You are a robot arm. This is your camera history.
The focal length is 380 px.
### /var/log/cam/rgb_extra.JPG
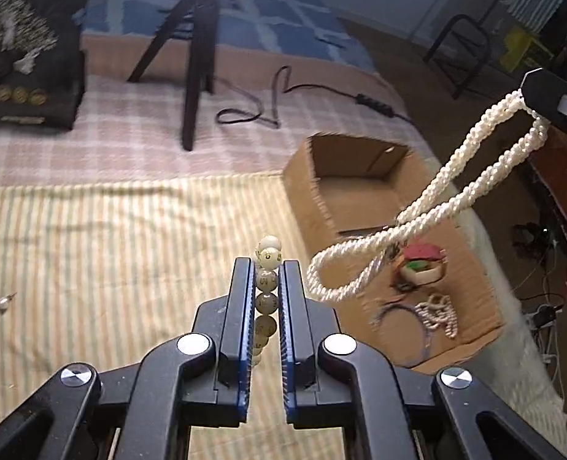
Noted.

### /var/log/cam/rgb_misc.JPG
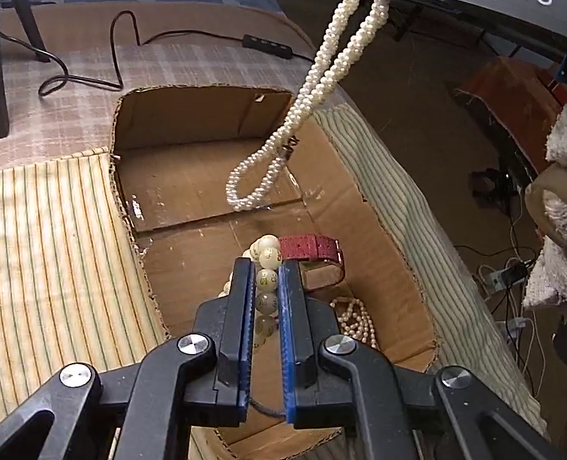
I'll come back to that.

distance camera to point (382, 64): 139.2 cm
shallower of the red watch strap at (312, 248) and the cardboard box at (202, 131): the red watch strap
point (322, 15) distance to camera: 143.6 cm
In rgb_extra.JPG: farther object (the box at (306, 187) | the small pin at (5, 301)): the box
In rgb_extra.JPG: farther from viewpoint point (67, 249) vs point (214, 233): point (214, 233)
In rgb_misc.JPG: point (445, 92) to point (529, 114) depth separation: 25.6 cm
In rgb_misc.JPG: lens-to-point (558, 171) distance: 11.1 cm
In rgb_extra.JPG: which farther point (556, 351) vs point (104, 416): point (556, 351)
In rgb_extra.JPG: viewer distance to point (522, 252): 119.0 cm
